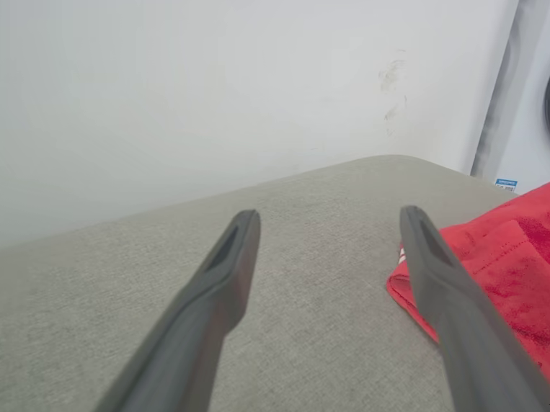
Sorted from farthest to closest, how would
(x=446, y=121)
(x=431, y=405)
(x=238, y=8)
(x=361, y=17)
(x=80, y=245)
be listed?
(x=446, y=121) > (x=361, y=17) > (x=238, y=8) > (x=80, y=245) > (x=431, y=405)

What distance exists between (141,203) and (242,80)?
0.250 metres

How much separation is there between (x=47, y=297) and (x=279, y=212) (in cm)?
21.6

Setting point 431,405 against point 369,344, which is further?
point 369,344

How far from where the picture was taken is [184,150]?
0.589 meters

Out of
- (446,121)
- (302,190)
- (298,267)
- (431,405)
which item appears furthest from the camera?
(446,121)

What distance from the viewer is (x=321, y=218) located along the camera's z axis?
0.396 m

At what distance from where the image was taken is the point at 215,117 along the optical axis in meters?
0.594

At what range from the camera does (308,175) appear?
1.762ft

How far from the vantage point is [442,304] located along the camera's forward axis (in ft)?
0.235

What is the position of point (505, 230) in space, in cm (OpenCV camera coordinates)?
(16.6, 1.8, 22.9)

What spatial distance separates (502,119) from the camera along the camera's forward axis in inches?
37.02

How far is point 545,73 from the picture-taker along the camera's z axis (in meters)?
0.806

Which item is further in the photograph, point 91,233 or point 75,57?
point 75,57

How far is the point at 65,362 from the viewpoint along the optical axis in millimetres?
241

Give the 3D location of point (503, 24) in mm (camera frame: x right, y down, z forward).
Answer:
(649, -529, 881)

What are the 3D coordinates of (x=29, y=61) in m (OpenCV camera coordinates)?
(-0.282, -0.168, 0.453)

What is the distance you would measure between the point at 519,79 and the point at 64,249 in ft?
3.516

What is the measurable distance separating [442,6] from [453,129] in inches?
14.04

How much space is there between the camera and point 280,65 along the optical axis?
2.022 ft

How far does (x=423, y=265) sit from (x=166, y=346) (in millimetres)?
56

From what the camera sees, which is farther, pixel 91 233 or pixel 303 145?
pixel 303 145
